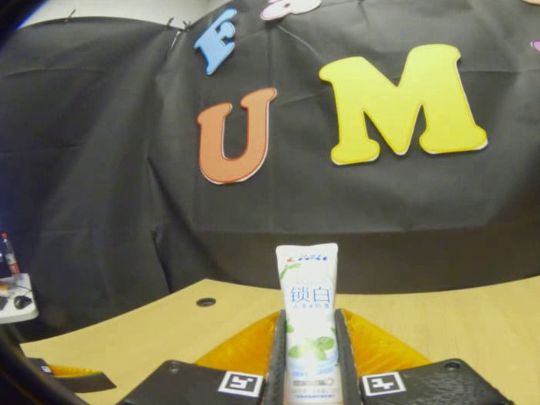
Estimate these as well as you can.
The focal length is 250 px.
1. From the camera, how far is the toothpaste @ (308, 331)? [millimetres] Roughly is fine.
Roughly 105 millimeters from the viewpoint.
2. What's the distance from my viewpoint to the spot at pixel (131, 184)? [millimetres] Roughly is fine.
Roughly 862 millimeters from the viewpoint.
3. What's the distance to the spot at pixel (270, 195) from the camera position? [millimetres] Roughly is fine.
Looks like 650 millimeters.
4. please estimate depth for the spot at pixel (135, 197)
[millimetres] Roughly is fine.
Close to 867 millimeters.
